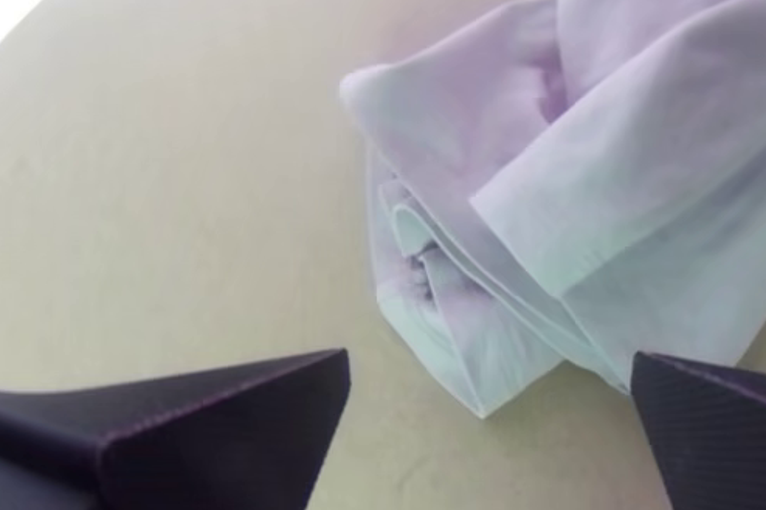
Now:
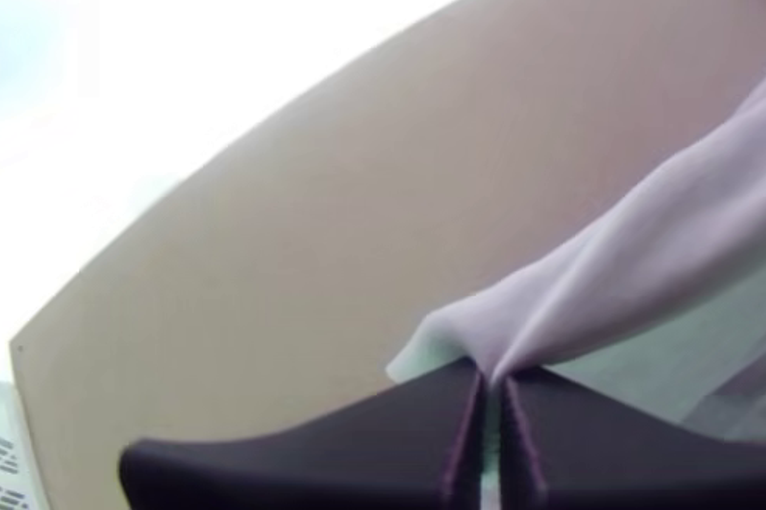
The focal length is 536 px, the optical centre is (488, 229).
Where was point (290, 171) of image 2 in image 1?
out of view
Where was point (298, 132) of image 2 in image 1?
out of view
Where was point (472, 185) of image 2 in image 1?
out of view
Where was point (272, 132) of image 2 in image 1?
out of view
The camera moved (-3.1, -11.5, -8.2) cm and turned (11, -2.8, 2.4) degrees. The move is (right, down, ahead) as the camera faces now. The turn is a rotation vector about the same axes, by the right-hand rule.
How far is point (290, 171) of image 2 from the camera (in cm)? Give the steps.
Match in image 1: out of view, so can't triangulate
Depth ≈ 45.1 cm
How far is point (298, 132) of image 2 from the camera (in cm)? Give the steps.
Match in image 1: out of view, so can't triangulate
Depth ≈ 47.5 cm
